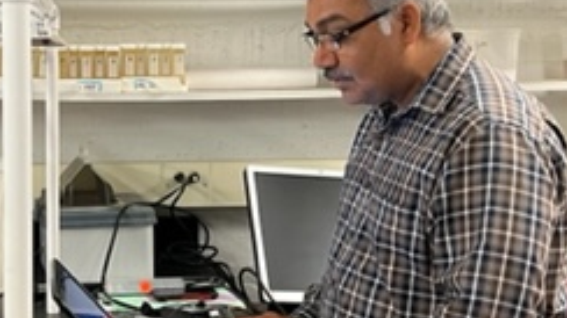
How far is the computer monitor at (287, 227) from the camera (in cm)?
249.6
